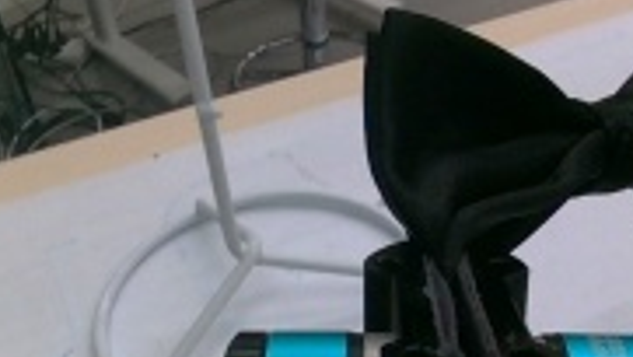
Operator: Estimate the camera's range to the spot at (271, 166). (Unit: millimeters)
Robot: 382 mm
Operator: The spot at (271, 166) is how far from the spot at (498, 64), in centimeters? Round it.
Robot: 28 cm
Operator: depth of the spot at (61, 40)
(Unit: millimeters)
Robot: 1996 mm
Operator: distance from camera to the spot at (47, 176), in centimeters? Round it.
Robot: 42 cm
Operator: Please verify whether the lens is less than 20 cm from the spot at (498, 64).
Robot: yes
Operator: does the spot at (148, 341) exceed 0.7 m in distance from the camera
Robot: no
